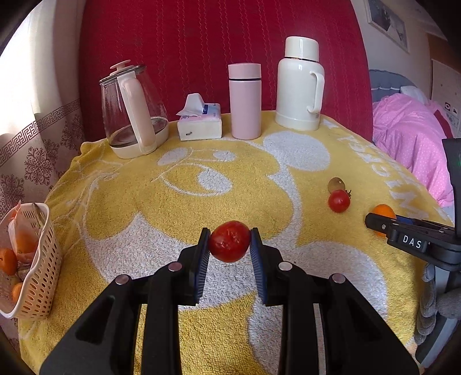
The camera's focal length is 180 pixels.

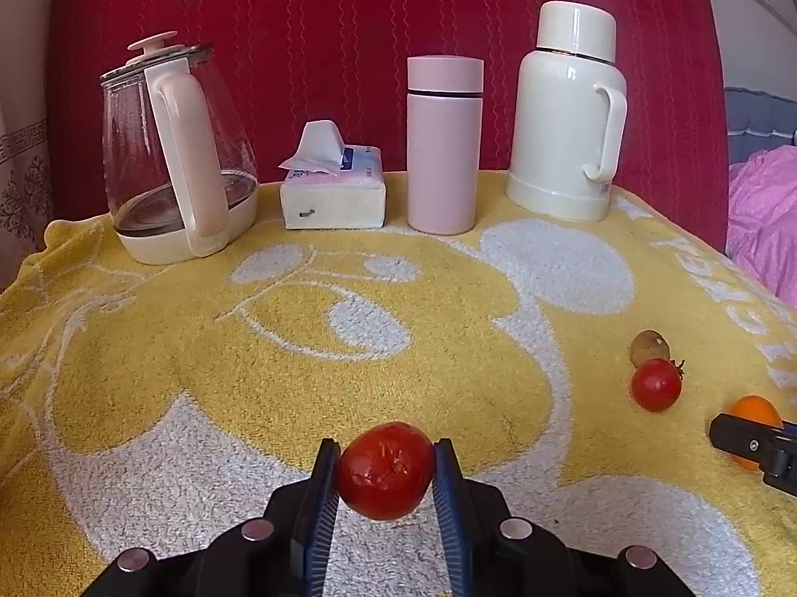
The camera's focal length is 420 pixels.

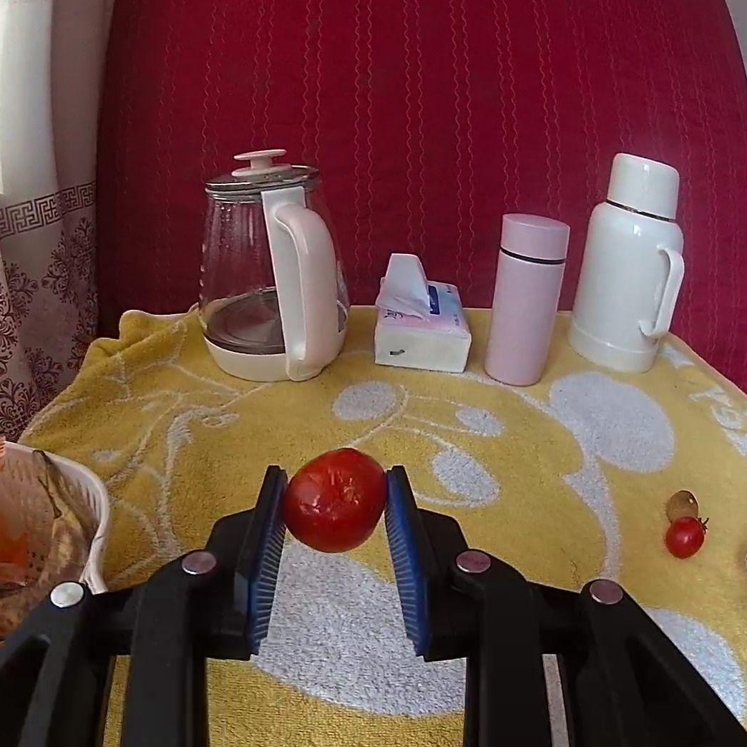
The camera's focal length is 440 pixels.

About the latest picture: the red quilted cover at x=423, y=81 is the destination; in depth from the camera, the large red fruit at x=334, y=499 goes farther
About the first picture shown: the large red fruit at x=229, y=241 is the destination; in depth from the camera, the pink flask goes closer
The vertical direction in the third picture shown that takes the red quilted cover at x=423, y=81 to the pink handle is down.
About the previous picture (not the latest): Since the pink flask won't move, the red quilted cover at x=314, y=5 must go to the right in the image to meet it.
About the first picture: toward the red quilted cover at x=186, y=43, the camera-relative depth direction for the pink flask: farther
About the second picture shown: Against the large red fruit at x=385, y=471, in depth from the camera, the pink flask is farther.
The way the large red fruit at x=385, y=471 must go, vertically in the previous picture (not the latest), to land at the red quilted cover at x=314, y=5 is up.
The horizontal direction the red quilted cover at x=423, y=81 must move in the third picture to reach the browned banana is left.
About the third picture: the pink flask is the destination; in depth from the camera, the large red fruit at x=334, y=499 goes farther
